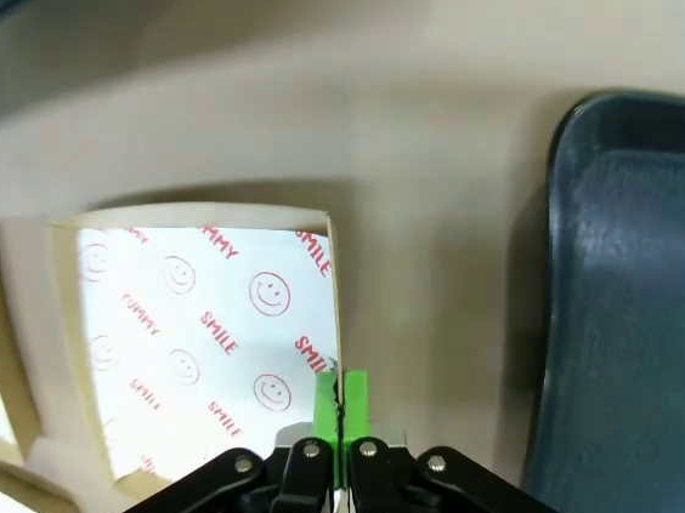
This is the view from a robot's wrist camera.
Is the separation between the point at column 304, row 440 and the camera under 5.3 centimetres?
No

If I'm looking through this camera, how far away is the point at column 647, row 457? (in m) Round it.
0.16 metres

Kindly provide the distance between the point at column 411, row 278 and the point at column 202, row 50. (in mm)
128 millimetres

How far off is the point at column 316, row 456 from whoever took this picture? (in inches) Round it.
4 inches

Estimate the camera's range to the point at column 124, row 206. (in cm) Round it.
18 centimetres

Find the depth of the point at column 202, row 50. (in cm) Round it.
17 centimetres

